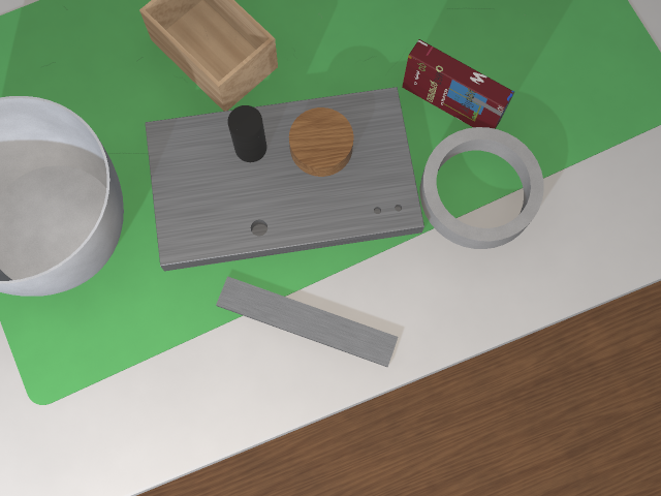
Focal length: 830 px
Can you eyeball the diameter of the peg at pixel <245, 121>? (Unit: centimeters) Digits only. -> 2.6
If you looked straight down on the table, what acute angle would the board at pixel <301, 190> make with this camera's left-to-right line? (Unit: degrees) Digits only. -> 9
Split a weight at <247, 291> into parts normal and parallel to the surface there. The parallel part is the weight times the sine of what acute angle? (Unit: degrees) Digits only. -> 0
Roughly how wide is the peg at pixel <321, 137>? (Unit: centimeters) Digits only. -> 5.2
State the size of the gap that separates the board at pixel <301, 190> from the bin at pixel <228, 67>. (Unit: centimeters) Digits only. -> 0.7
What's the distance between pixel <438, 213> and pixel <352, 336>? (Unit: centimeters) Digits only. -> 11.9
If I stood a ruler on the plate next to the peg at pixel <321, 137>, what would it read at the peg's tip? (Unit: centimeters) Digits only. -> 2.0
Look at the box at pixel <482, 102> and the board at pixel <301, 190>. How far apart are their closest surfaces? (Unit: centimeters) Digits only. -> 1.0
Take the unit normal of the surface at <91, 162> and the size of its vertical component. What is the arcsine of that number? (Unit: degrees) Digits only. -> 17
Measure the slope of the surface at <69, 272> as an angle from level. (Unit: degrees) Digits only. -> 88
